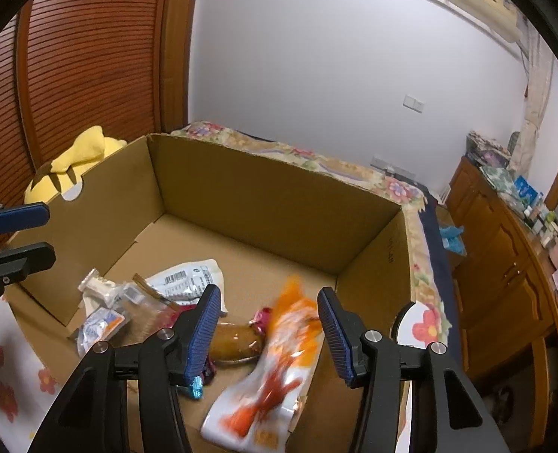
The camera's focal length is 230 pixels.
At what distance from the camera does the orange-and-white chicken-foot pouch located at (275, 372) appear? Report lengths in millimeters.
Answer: Approximately 147mm
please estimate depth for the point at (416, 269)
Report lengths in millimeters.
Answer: Approximately 687mm
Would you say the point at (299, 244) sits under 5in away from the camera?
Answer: Nope
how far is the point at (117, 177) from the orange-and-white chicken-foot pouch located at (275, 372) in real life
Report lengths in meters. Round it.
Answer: Approximately 0.25m
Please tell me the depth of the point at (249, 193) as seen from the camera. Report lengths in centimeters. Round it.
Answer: Approximately 25cm
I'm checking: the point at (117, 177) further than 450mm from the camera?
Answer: Nope
